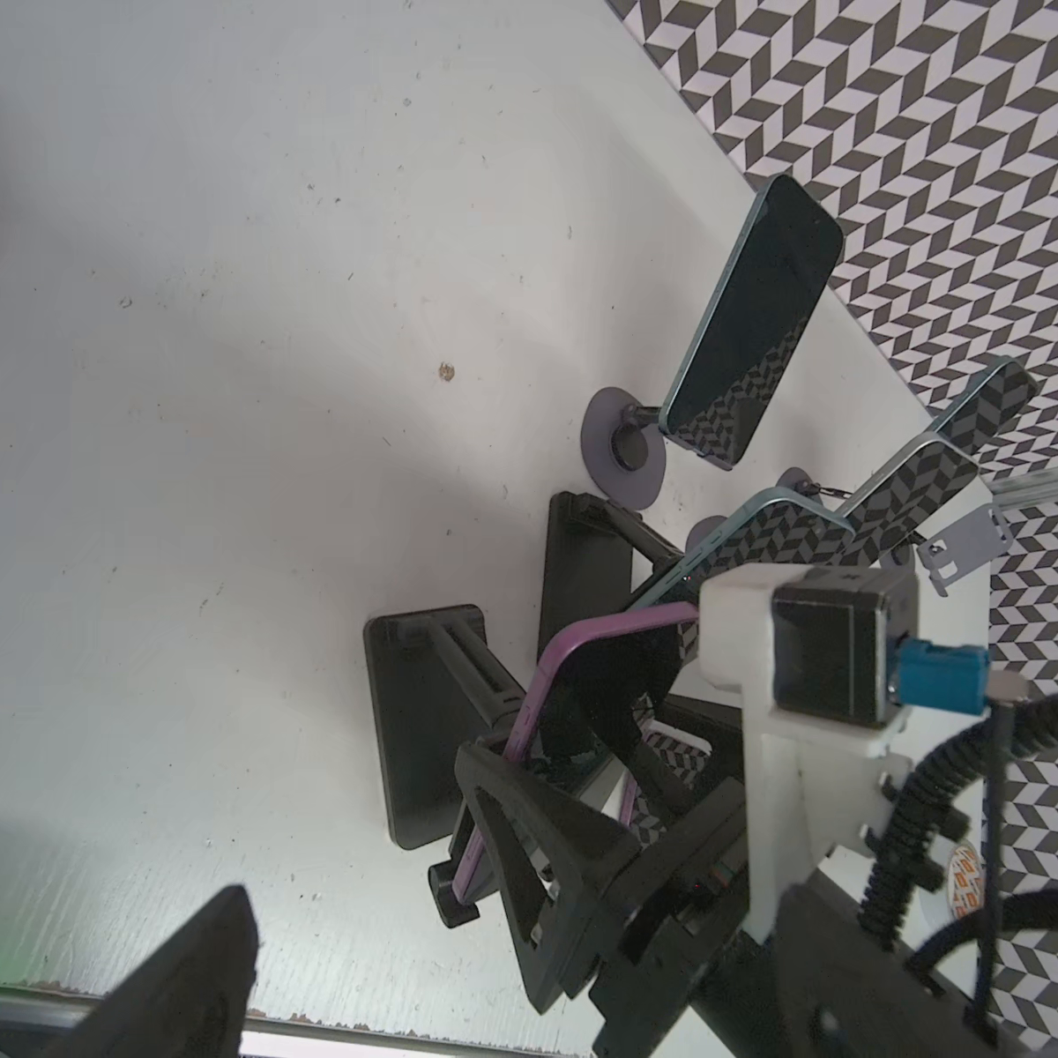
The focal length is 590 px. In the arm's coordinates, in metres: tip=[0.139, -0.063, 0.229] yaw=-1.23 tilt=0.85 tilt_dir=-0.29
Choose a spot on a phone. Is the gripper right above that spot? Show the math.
Phone: at (788, 248)
Spot straight below the gripper: (234, 773)
Gap right in the picture ~ 0.256 m
Gap up in the picture ~ 0.275 m
Picture right, in the arm's axes = (cos(yaw), sin(yaw)) = (cos(-1.23), sin(-1.23)) = (0.334, -0.942)
Picture up, in the arm's axes = (-sin(yaw), cos(yaw)) = (0.942, 0.334)
Move = gap right * picture right + gap up * picture up = 0.256 * (0.334, -0.942) + 0.275 * (0.942, 0.334) = (0.345, -0.149) m
New position = tip + move = (0.139, -0.063) + (0.345, -0.149) = (0.484, -0.212) m
Distance to move = sqrt(0.345**2 + (-0.149)**2) = 0.376 m
Lined up (within 0.02 m)? 0.376 >= 0.02, so no
